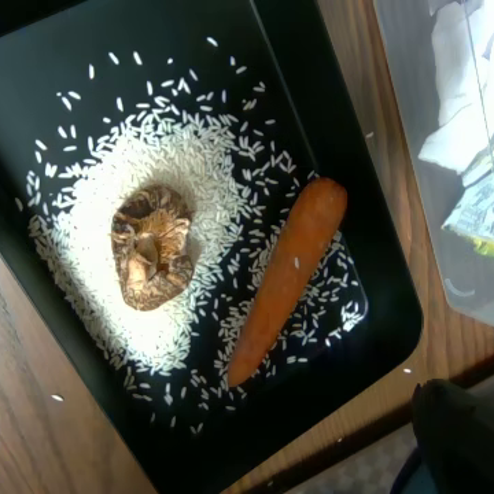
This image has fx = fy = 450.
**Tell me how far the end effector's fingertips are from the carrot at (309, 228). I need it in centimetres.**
17.4 cm.

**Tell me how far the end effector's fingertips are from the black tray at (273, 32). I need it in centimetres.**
21.9 cm.

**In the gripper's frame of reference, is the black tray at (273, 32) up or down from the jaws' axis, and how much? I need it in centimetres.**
7.1 cm up.

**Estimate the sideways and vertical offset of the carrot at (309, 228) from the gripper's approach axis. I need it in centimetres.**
6.0 cm right, then 2.9 cm down.

